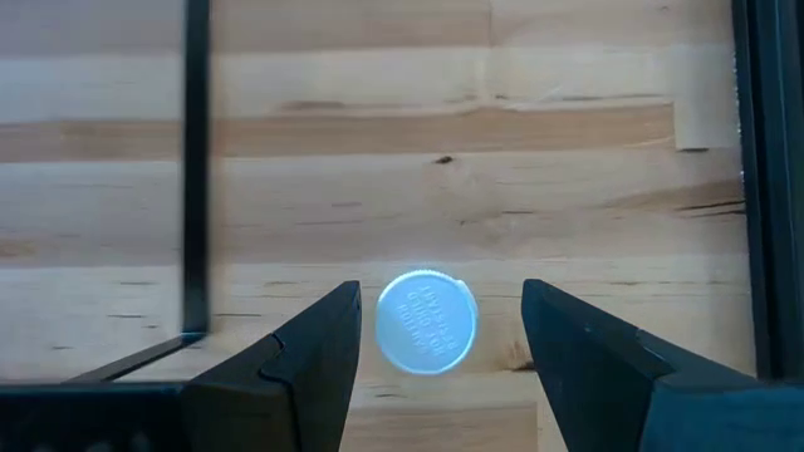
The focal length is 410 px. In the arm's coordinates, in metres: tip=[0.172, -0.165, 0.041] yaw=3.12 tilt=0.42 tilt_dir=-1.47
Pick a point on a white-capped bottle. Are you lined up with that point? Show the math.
White-capped bottle: pixel (427, 322)
Spot straight below the gripper: (449, 294)
Error right in the picture ≈ -0.006 m
Error up in the picture ≈ -0.006 m
Picture right, in the arm's axes = (cos(yaw), sin(yaw)) = (cos(3.12), sin(3.12)) = (-1.000, 0.022)
Picture up, in the arm's axes = (-sin(yaw), cos(yaw)) = (-0.022, -1.000)
Move = error right · picture right + error up · picture up = -0.006 · (-1.000, 0.022) + (-0.006) · (-0.022, -1.000) = (0.006, 0.006) m
New position = tip + move = (0.172, -0.165) + (0.006, 0.006) = (0.178, -0.159) m
Length of the move = √(0.006² + 0.006²) = 0.008 m
Lined up (within 0.02 m)? 0.008 < 0.02, so yes
